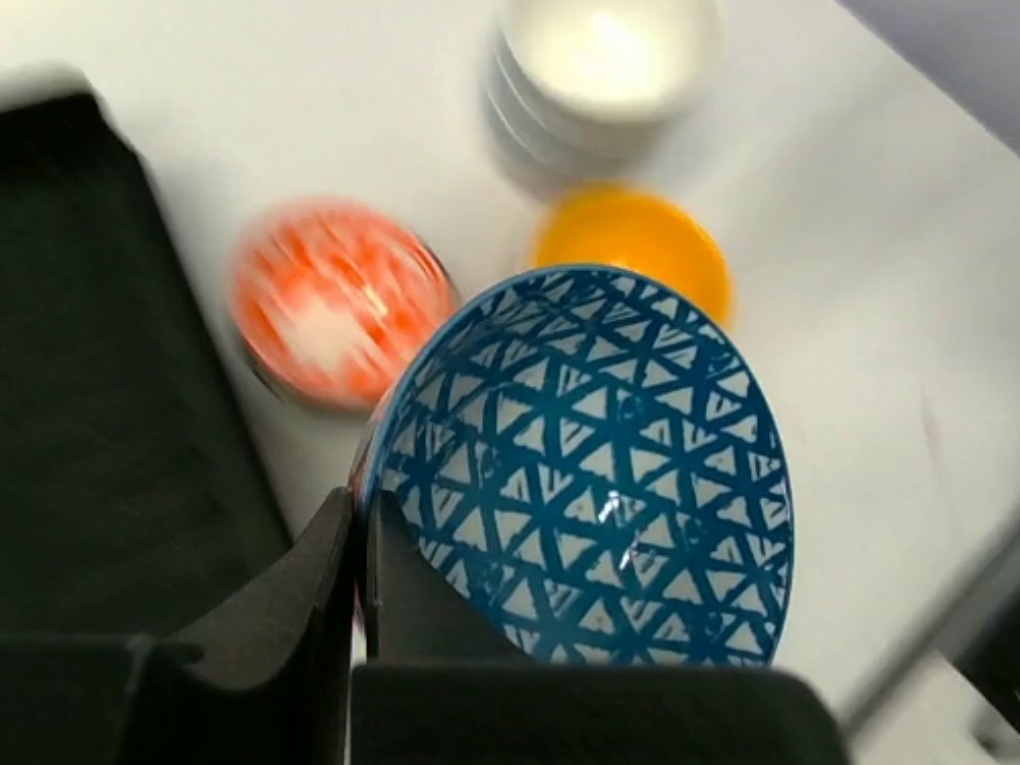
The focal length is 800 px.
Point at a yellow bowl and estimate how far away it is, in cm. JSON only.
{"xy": [605, 222], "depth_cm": 45.0}
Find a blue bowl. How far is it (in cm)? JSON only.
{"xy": [577, 450], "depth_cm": 20.8}
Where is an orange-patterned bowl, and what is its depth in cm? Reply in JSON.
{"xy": [338, 298], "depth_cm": 44.4}
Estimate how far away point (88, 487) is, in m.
0.403
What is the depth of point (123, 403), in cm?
41.9
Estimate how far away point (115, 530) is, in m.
0.397
